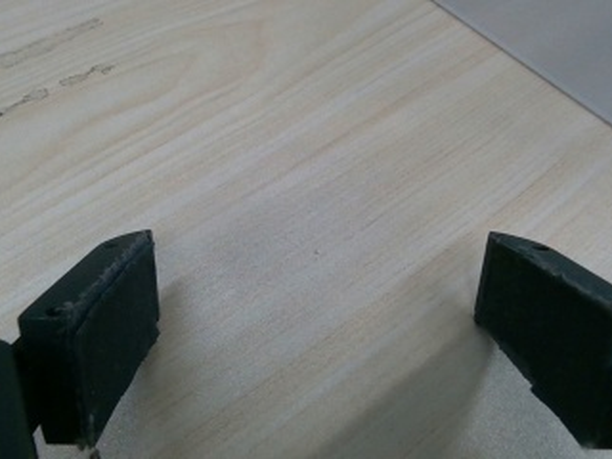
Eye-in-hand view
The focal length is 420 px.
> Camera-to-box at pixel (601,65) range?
15 cm.
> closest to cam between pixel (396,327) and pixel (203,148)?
Pixel (396,327).
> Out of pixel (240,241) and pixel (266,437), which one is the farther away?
Pixel (240,241).
